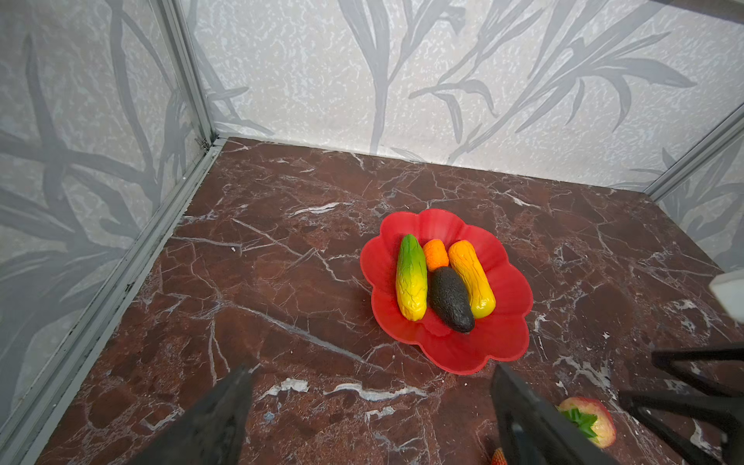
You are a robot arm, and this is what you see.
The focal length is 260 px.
<question>check: width of the dark avocado seen at [448, 299] < 40mm? (Y/N)</question>
<answer>N.</answer>
<question>Depth to the red scalloped fruit bowl seen at [497, 340], please. Reply in plain English.</question>
<answer>Close to 353mm.</answer>
